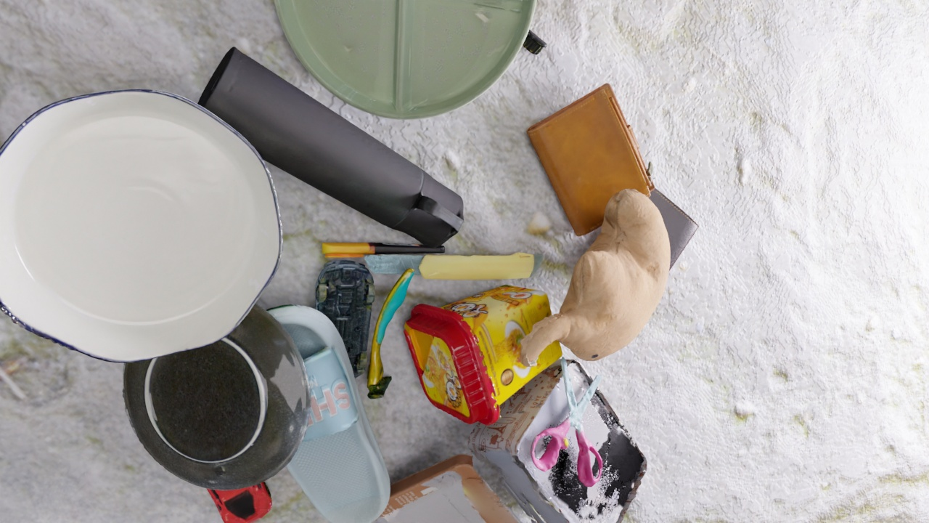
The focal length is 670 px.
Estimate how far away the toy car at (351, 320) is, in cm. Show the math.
Edges: (367, 268), (355, 376)
True span across the line of sight: about 10.4 cm
Span in pixels = sqrt((367 - 355)^2 + (376 - 268)^2) = 109 px
Distance = focal length * true span / span in pixels = 670 * 10.4 / 109 = 63.9 cm
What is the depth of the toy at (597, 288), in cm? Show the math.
Edges: (636, 191), (527, 366)
True span across the line of sight: about 20.4 cm
Span in pixels = sqrt((636 - 527)^2 + (366 - 191)^2) = 206 px
Distance = focal length * true span / span in pixels = 670 * 20.4 / 206 = 66.3 cm
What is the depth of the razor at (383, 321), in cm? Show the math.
Edges: (406, 269), (377, 398)
True span across the line of sight: about 12.8 cm
Span in pixels = sqrt((406 - 377)^2 + (398 - 269)^2) = 132 px
Distance = focal length * true span / span in pixels = 670 * 12.8 / 132 = 65.0 cm
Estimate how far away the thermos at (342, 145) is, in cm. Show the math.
Edges: (211, 76), (454, 234)
True span across the line of sight: about 25.3 cm
Span in pixels = sqrt((454 - 211)^2 + (234 - 76)^2) = 290 px
Distance = focal length * true span / span in pixels = 670 * 25.3 / 290 = 58.5 cm
